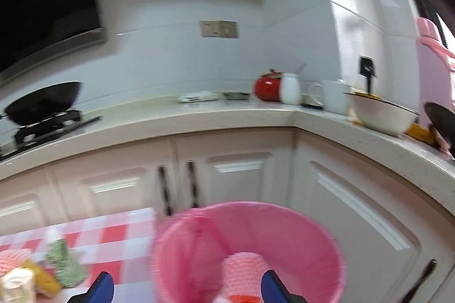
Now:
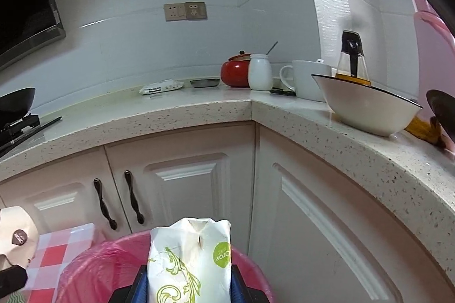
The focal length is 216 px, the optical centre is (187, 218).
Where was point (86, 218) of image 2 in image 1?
[143, 204]
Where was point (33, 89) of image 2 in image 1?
[79, 84]
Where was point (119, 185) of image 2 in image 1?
[181, 173]
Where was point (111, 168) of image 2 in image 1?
[177, 156]
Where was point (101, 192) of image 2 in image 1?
[165, 178]
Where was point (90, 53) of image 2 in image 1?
[130, 59]
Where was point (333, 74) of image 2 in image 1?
[353, 92]
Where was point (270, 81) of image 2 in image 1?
[299, 97]
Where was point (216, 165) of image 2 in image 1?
[264, 162]
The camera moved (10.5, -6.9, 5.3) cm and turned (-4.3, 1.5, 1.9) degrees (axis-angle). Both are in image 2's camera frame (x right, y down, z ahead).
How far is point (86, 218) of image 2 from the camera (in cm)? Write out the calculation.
Match in image 1: (143, 204)
Lens distortion: too large to triangulate
Estimated depth ≈ 44.2 cm
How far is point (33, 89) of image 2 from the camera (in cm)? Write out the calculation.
Match in image 1: (79, 84)
Lens distortion: too large to triangulate
Estimated depth ≈ 46.5 cm
